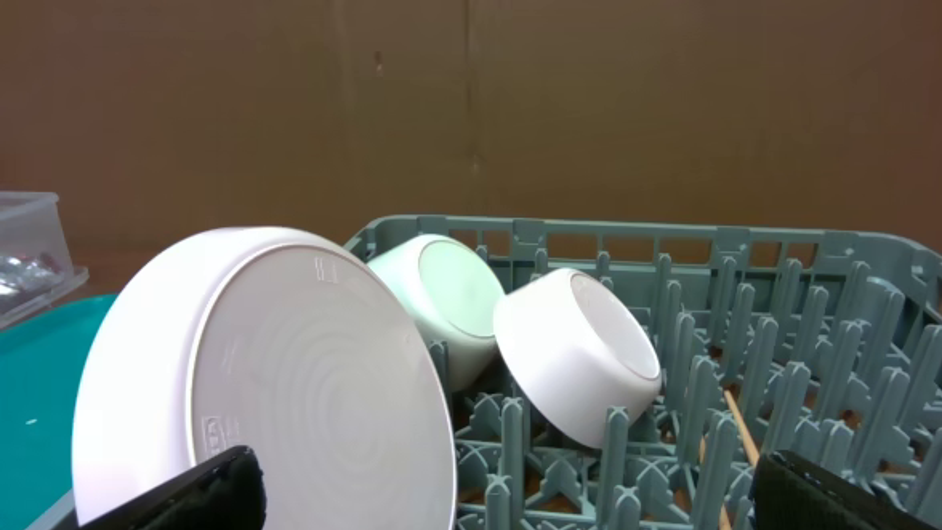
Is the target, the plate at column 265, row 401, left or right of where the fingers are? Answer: Left for the plate at column 265, row 401.
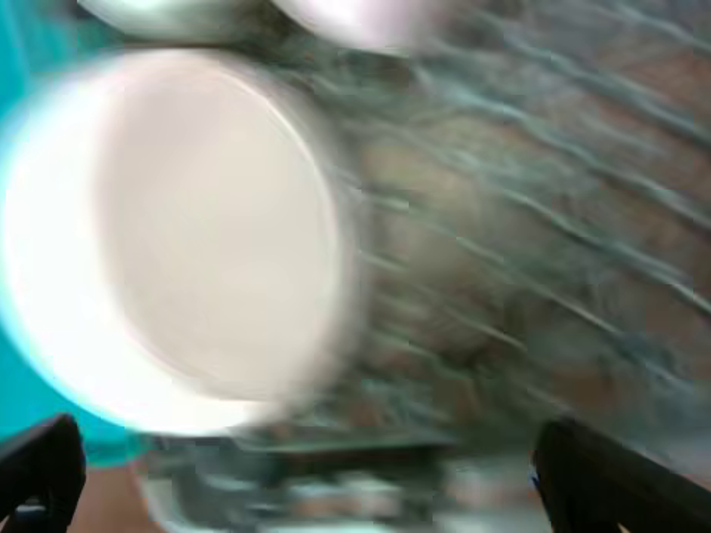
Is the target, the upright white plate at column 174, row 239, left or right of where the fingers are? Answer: Left for the upright white plate at column 174, row 239.
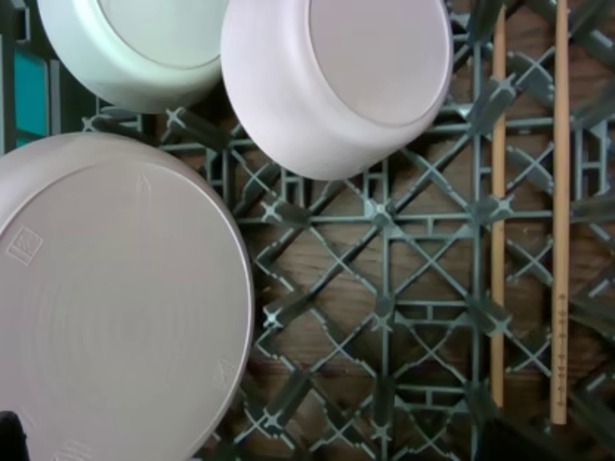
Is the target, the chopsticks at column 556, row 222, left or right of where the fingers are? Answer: Right for the chopsticks at column 556, row 222.
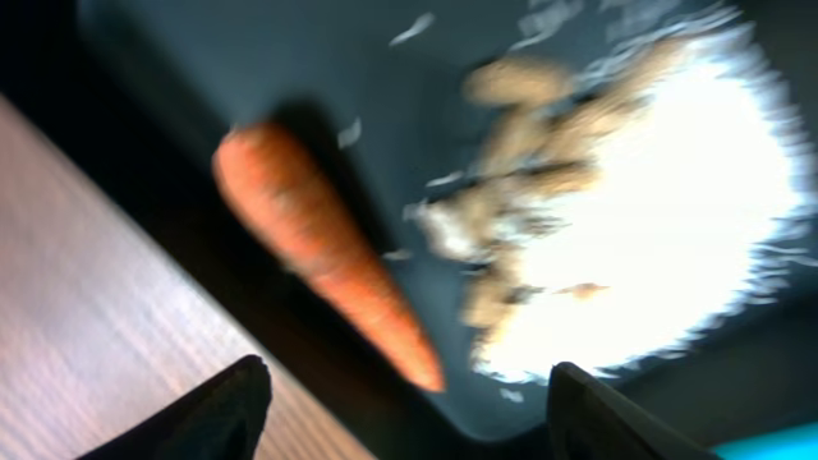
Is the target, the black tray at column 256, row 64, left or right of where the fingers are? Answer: Left for the black tray at column 256, row 64.
